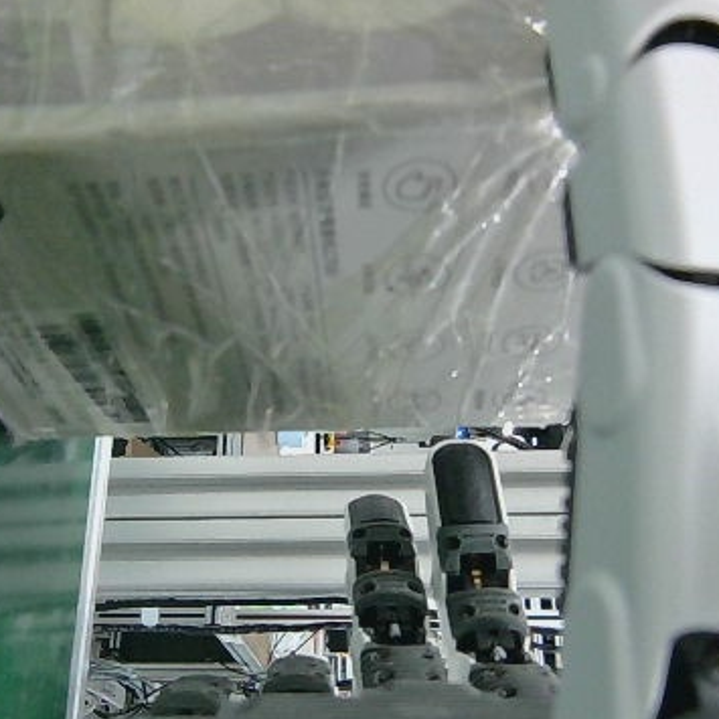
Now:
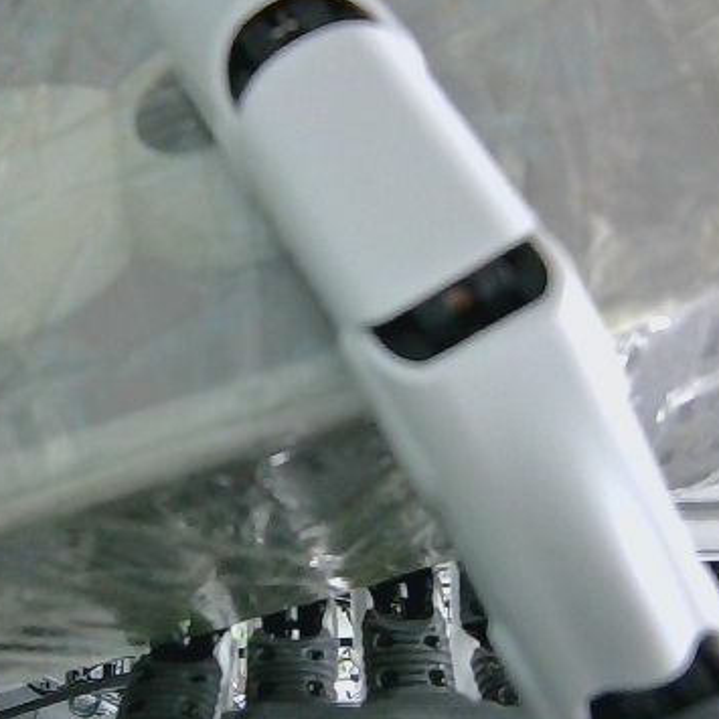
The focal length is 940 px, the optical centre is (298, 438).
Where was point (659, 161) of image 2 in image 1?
out of view
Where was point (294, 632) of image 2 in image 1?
hidden
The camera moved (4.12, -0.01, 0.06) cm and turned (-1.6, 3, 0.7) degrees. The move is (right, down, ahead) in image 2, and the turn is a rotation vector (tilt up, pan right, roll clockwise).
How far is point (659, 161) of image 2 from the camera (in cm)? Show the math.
Match in image 1: out of view, so can't triangulate
Depth by eye ~ 8.8 cm
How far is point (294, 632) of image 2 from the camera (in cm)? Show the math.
Match in image 1: hidden, so can't triangulate
Depth by eye ~ 17.4 cm
